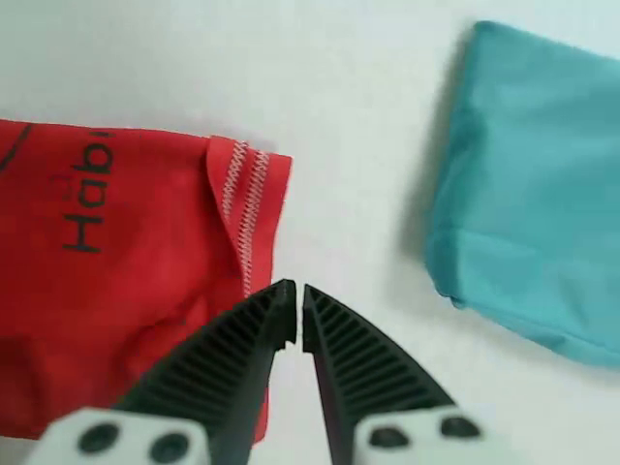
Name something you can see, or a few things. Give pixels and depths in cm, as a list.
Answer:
- hem (243,194): 20.0 cm

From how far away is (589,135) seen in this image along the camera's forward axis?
0.20m

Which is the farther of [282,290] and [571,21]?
[571,21]

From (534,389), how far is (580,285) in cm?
6.3

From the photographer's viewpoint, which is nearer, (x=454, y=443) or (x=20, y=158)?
(x=454, y=443)

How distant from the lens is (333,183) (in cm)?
21.9

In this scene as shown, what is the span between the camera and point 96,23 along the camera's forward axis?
0.696ft

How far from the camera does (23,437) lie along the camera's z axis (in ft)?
0.65

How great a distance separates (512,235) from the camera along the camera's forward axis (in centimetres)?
19.6

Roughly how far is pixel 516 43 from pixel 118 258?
20.8cm

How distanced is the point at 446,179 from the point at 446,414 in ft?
0.48

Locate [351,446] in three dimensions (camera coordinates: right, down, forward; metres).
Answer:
(0.005, 0.037, 0.076)

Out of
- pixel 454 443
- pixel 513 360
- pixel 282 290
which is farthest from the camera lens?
pixel 513 360

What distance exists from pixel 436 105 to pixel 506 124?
0.04 meters

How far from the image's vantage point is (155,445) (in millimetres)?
70

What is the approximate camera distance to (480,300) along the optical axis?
0.626 ft

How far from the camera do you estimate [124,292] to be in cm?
19.8

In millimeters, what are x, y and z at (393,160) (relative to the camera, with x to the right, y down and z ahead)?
(37, -37, 220)
